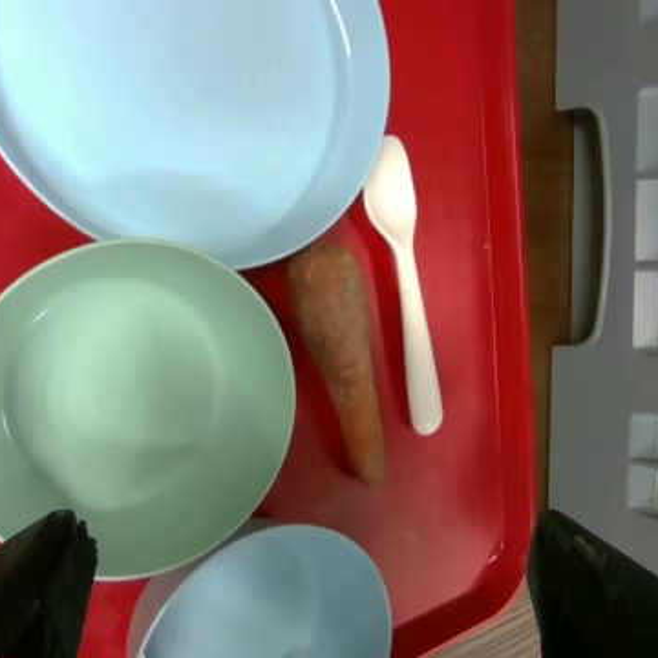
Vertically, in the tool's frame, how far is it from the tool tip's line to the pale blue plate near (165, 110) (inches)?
Up by 1.8 in.
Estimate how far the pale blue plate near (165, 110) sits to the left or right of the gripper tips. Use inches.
Left by 2.4 in.
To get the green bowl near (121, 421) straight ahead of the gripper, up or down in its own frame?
Down.
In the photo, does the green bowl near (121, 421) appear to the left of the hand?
Yep.
